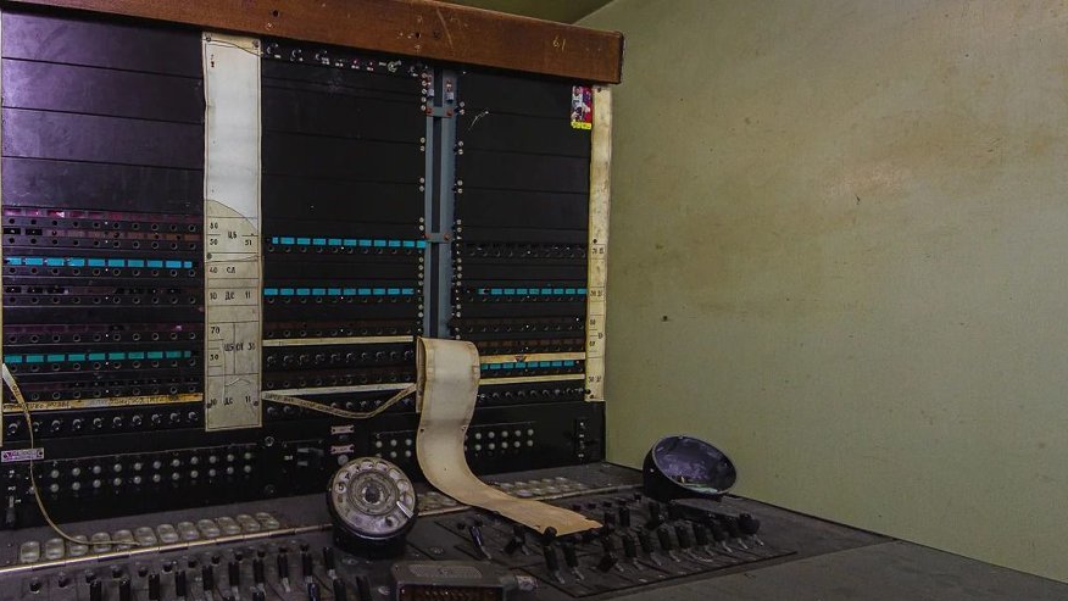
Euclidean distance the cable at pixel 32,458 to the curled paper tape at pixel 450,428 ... 16 in
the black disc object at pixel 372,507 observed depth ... 30 in
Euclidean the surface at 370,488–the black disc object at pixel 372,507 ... 1 in
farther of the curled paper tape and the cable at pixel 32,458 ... the curled paper tape
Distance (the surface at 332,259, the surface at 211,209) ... 5 in
